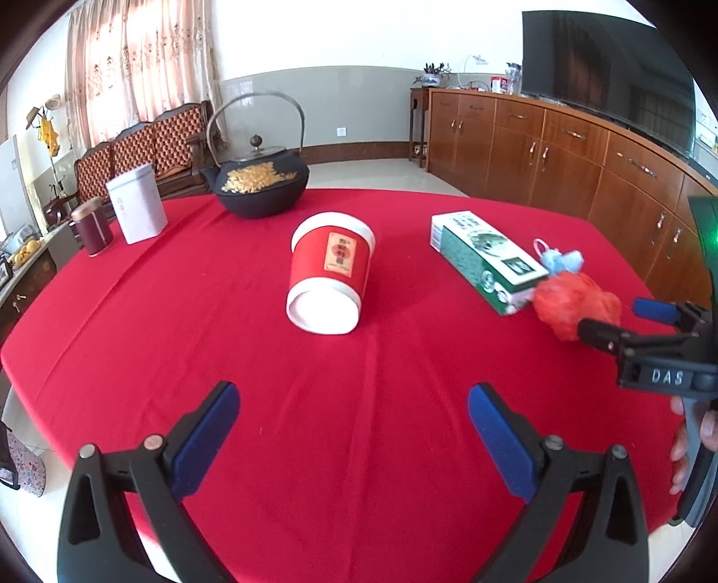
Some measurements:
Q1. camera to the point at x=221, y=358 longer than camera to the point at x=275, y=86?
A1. no

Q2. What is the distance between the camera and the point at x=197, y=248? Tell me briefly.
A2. Roughly 32.7 centimetres.

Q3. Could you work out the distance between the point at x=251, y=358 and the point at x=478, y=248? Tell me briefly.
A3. ~21.6 centimetres

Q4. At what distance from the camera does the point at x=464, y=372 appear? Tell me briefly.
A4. 17.7 centimetres from the camera.

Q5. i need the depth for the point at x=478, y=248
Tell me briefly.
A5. Maybe 22.9 centimetres.

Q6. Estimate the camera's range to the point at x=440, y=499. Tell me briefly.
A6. It's about 11.6 centimetres away.

